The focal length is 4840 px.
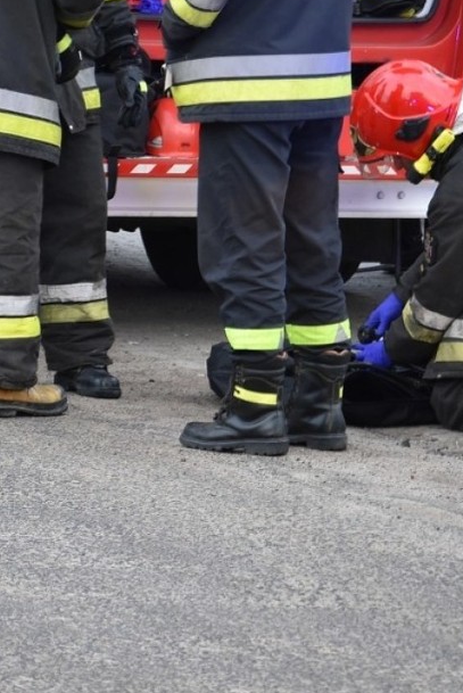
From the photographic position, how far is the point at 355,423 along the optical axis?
13372 millimetres

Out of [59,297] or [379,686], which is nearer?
[379,686]

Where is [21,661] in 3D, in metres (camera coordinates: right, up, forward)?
(-0.35, -0.53, 8.14)

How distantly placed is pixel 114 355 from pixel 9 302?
2899 millimetres

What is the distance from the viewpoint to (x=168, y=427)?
1280 cm

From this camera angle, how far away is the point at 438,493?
37.4 feet

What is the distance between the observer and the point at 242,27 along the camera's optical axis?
12.1 m

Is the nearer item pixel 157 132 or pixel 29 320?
pixel 29 320

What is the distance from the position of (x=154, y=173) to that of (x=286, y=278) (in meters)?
2.81

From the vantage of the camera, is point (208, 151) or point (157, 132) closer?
point (208, 151)

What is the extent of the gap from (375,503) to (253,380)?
126cm

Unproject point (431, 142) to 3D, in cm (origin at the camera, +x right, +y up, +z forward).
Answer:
(53, 54, 1290)

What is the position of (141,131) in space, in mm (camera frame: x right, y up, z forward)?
(-275, 659, 14807)

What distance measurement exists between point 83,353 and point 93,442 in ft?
4.99

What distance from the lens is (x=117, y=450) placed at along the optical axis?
11966mm

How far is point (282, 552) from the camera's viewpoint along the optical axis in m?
9.82

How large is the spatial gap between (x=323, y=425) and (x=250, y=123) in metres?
0.89

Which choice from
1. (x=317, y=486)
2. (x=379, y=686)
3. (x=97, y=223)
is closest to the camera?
(x=379, y=686)

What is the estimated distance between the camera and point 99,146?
1350 cm

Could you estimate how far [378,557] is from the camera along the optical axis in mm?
9829

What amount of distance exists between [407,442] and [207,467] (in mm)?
1357

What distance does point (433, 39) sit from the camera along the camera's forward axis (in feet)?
51.9

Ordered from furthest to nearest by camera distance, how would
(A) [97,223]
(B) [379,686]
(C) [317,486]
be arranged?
(A) [97,223] > (C) [317,486] > (B) [379,686]
